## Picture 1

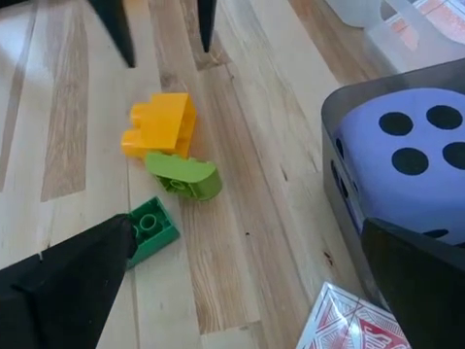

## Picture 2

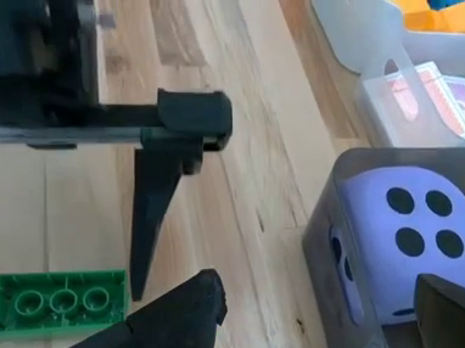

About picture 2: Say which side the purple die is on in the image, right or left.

right

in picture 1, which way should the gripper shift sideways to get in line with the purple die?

right

